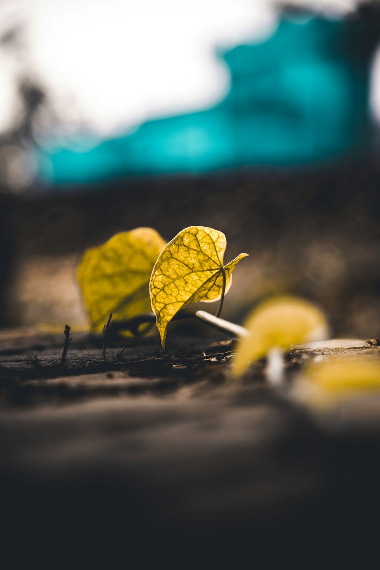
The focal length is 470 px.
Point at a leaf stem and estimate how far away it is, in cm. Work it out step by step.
Position in the image: (222, 293)
Opposite edges: (217, 317), (224, 268)
Apparent size = √((224 − 217)² + (317 − 268)²) = 49 px
Real size ≈ 1.8 cm
Distance = focal length × real size / apparent size = 470 × 1.8 / 49 = 17.3 cm
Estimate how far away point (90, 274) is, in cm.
20.9
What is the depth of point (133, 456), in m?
0.102
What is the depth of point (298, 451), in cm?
10.1
